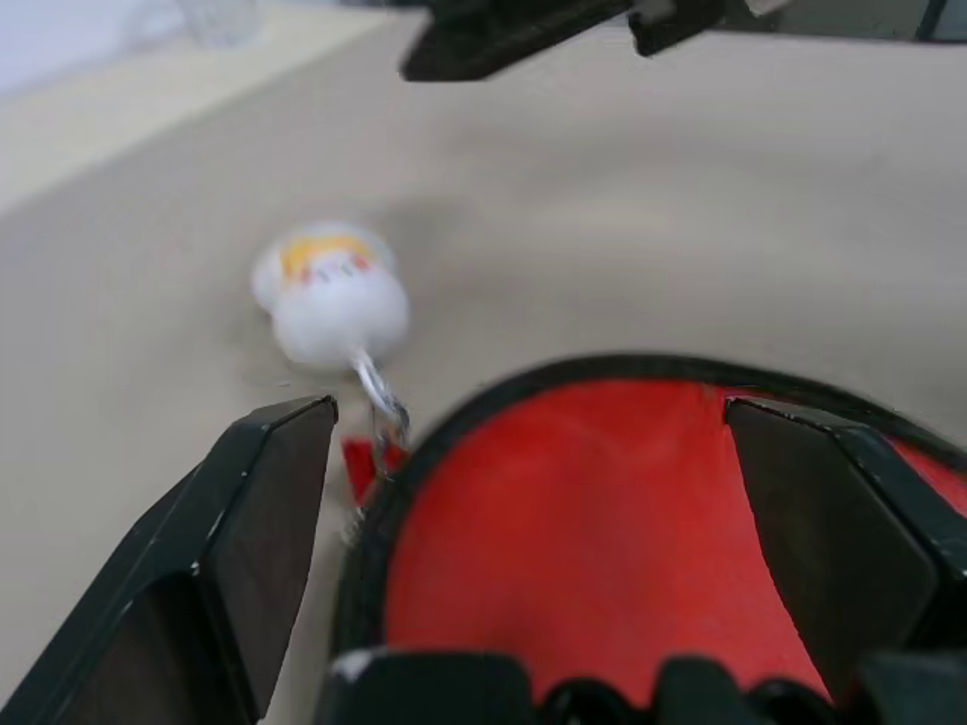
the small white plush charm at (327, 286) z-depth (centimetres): 20.1
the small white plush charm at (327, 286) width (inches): 1.9
